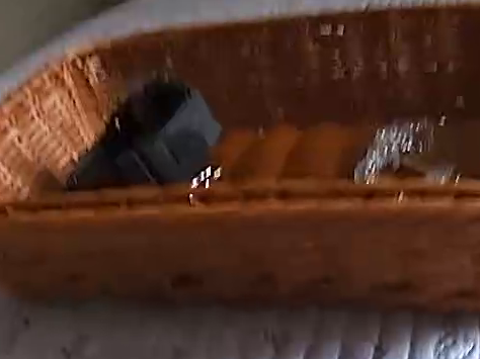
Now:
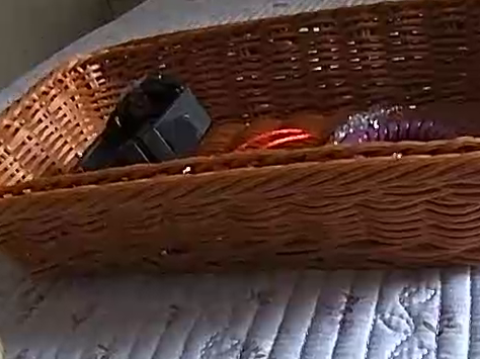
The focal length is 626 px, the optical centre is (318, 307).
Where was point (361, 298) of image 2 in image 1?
[390, 350]
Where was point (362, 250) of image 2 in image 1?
[392, 292]
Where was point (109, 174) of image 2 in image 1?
[107, 197]
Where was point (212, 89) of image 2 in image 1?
[223, 93]
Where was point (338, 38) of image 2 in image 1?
[364, 43]
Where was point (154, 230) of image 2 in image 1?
[155, 260]
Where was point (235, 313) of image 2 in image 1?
out of view
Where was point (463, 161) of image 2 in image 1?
out of view
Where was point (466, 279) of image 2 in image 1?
out of view
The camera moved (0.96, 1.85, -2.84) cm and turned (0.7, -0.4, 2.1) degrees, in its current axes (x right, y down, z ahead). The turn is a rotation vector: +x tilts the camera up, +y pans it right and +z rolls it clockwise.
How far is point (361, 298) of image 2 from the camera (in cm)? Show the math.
Same point in image 1: (390, 350)
Lens distortion: small
With the camera's turn undone = (390, 350) rotated by (-0.7, 0.4, -2.1) degrees = (396, 355)
Shift in y = 355 - 298 = 57 px
Pixels from centre = 355 - 307 = 48 px
Depth = (focal length * move down - pixels from centre * move ahead) / shift = (626 * 1.85 - 48 * (-2.84)) / 57 = (1158.1 - (-136.32)) / 57 = 1294.42 / 57 = 22.7 cm
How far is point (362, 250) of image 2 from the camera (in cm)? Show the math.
Same point in image 1: (392, 292)
Lens distortion: small
With the camera's turn undone = (392, 292) rotated by (-0.7, 0.4, -2.1) degrees = (396, 297)
Shift in y = 297 - 250 = 47 px
Pixels from centre = 297 - 307 = -10 px
Depth = (focal length * move down - pixels from centre * move ahead) / shift = (626 * 1.85 - (-10) * (-2.84)) / 47 = (1158.1 - 28.4) / 47 = 1129.7 / 47 = 24.0 cm
